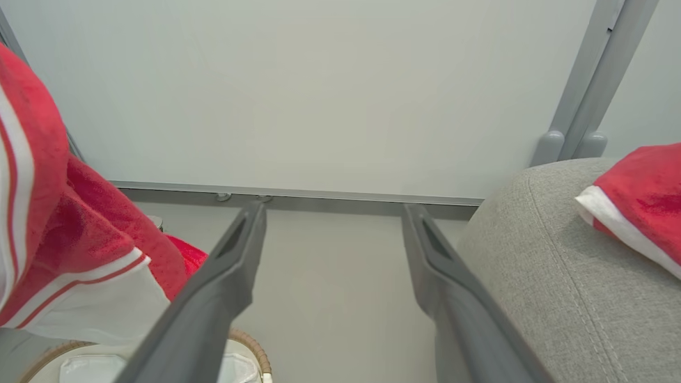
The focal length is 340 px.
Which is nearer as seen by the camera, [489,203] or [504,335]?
[504,335]

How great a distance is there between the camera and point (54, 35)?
553 mm

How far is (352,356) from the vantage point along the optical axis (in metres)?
0.533

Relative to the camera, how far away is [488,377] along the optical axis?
60 millimetres

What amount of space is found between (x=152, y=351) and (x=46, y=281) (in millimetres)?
158

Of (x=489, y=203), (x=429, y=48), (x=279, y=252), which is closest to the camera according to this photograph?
(x=489, y=203)

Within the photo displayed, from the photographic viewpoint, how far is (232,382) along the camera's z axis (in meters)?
0.407

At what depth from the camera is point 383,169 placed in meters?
0.673

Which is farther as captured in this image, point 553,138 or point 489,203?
point 553,138

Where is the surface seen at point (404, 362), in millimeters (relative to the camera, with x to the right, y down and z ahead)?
(97, 259, 527)

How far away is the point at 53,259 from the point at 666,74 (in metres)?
0.755

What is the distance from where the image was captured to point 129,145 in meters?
0.689

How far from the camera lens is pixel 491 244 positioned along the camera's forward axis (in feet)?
1.112

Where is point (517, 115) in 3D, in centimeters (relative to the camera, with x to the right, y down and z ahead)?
(29.5, -12.6, 58.2)

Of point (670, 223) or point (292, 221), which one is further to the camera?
point (292, 221)

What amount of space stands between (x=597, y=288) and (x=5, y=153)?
0.339m

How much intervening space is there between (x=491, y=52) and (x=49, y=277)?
57.9 cm

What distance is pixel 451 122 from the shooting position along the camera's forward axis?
59.9cm

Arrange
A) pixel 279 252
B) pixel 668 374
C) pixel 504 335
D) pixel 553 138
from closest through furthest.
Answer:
1. pixel 504 335
2. pixel 668 374
3. pixel 553 138
4. pixel 279 252

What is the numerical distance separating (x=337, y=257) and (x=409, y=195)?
193mm

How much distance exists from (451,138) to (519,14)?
0.213m

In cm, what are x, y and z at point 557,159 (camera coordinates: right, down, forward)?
(37.6, -5.6, 60.7)

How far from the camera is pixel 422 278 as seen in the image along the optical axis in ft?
0.286
